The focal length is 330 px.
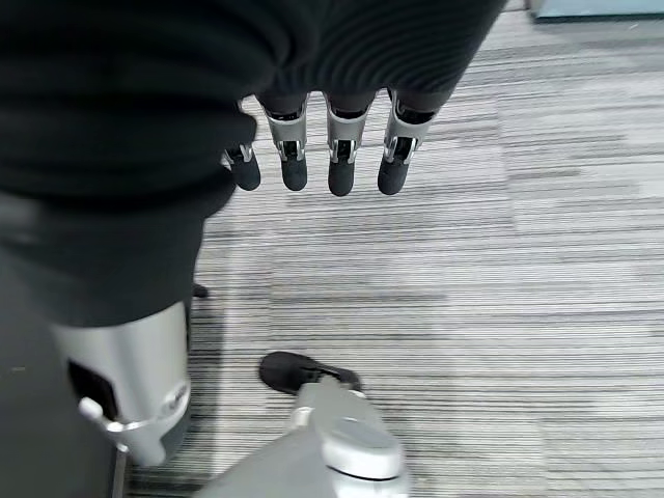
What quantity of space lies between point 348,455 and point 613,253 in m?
0.645

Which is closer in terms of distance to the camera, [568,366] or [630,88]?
[568,366]

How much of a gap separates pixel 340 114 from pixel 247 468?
0.196 m

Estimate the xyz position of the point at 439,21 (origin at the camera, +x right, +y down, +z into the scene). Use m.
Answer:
(0.025, -0.049, 0.066)

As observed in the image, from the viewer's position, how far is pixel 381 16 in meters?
0.062

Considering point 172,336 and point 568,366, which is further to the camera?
point 568,366

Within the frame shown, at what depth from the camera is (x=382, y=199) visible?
663 millimetres

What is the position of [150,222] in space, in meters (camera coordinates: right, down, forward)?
(-0.030, -0.008, 0.059)

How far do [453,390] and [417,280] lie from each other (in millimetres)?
199

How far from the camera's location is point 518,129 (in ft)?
2.201

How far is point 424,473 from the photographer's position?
1.777 feet

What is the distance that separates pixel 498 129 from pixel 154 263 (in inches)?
30.92

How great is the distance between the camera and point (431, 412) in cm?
56.2

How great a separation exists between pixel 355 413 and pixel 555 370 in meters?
0.450

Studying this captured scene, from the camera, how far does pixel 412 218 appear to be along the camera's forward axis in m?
0.648

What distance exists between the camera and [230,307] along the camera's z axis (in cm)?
63.2

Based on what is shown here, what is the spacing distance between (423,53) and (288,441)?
0.245 metres

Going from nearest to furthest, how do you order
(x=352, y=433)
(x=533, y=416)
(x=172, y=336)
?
(x=172, y=336) < (x=352, y=433) < (x=533, y=416)

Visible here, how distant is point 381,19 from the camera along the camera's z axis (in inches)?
2.46

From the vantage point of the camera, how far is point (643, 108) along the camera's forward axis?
2.159 feet

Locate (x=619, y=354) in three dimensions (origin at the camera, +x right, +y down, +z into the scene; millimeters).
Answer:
(513, 150, 553)

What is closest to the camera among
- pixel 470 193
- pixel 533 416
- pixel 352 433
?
pixel 352 433
